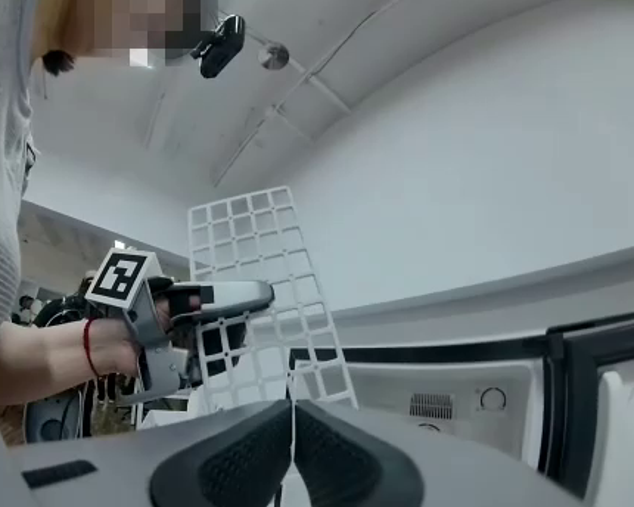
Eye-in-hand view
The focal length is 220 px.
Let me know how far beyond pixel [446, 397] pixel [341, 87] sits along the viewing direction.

Approx. 1.30 m

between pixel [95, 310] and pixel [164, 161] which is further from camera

Pixel [164, 161]

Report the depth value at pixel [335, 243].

Approx. 1.34 m

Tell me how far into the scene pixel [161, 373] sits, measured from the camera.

Approx. 0.15 m

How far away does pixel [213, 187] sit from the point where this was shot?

Approx. 2.70 m

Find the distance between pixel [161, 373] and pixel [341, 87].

Approx. 2.12 m

